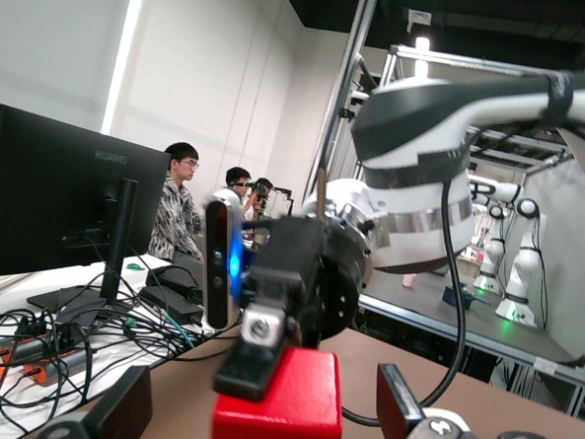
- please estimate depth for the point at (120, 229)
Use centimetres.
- 91.7 cm
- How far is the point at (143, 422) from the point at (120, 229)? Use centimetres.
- 85.7 cm
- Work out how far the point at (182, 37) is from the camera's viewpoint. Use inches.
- 129.7 in
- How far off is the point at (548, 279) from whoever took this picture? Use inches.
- 92.7 in
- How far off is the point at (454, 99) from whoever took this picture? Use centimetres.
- 33.4 cm
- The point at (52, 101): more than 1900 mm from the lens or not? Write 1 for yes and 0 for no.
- 1
